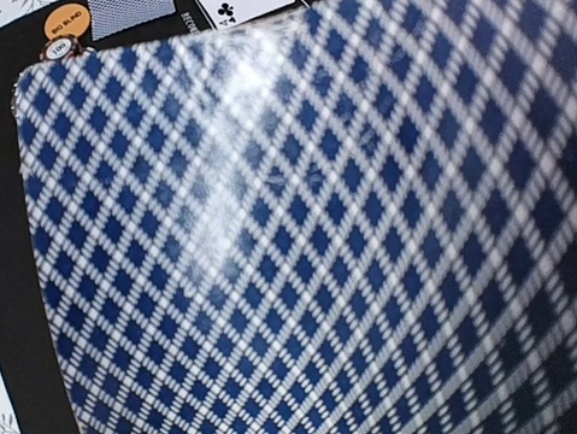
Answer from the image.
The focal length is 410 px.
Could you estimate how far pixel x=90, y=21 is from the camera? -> I'd estimate 338 millimeters.
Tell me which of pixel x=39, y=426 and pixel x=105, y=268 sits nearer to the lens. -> Looks like pixel x=105, y=268.
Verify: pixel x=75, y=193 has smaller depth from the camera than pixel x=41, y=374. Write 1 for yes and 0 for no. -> 1
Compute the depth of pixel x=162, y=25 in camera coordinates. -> That's 340 millimeters.
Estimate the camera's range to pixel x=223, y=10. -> I'd estimate 344 millimeters.
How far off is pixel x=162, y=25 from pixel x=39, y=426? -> About 347 millimeters.
